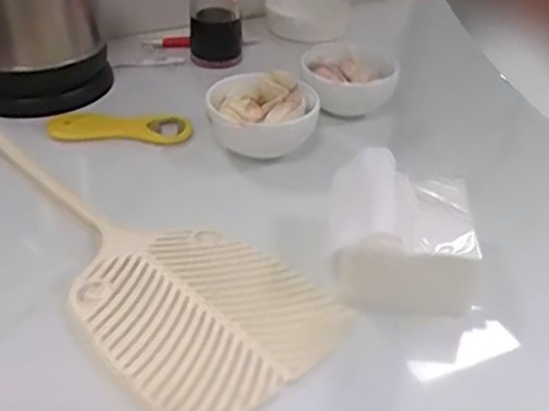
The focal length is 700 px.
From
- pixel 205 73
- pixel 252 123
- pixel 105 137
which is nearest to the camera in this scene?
pixel 252 123

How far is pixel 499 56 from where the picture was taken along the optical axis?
2.305 ft

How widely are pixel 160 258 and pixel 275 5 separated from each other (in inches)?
18.54

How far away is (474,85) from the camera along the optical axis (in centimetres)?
69.1

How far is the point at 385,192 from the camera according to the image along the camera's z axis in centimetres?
46.2

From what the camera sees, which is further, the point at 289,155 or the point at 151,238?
the point at 289,155

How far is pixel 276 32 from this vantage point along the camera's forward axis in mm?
853

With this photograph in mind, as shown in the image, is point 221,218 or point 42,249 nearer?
point 221,218

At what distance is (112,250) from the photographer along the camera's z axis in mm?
502

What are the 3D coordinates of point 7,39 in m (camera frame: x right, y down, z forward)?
(-0.256, -0.159, 0.672)

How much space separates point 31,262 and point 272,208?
1.067ft

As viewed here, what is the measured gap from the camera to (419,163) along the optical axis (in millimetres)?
649

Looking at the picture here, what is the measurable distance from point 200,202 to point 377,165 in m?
0.25

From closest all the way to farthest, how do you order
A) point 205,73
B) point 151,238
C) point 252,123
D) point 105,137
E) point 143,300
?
point 143,300 → point 151,238 → point 252,123 → point 105,137 → point 205,73

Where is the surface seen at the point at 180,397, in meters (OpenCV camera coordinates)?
(-0.055, 0.111, 0.406)

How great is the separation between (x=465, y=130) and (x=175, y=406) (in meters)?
0.40

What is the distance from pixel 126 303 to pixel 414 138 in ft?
1.10

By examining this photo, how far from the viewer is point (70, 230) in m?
0.77

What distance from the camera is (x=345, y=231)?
1.506 ft

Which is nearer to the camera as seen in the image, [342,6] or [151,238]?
[151,238]

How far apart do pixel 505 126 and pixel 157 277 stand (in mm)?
375

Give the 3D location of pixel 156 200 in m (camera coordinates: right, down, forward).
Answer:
(-0.117, -0.005, 0.696)

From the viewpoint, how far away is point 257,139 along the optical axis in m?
0.60
